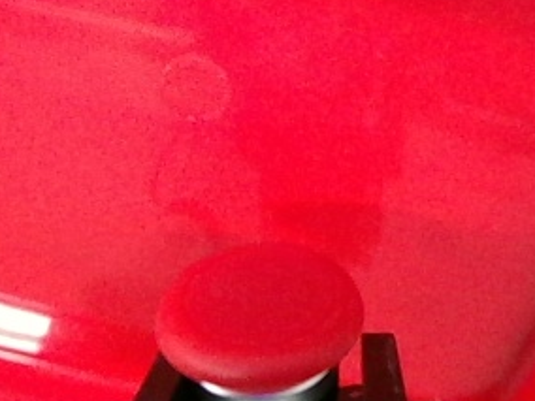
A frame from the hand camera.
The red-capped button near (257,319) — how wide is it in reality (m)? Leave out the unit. 0.038
